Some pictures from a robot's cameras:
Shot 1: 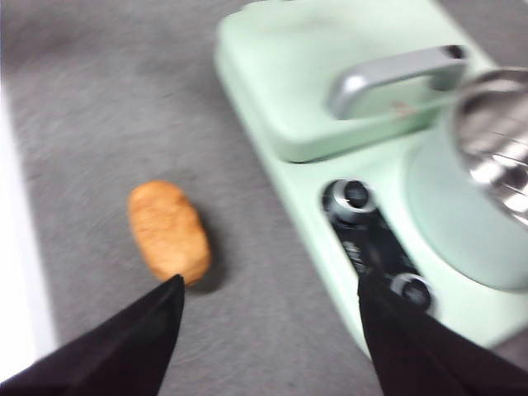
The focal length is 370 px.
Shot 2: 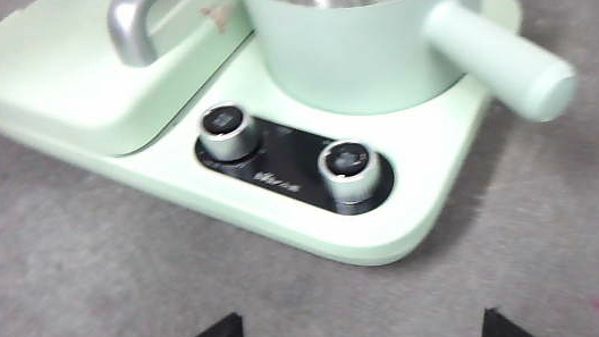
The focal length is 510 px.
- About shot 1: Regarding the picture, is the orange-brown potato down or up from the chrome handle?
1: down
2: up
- 1
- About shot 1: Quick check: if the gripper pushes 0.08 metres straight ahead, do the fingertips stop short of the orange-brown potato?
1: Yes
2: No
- 1
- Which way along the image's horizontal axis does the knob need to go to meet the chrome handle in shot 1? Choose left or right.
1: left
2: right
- 2
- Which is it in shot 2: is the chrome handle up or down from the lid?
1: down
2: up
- 2
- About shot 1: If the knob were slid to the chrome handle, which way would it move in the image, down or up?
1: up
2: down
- 1
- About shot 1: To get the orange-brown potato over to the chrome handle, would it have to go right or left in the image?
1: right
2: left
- 1
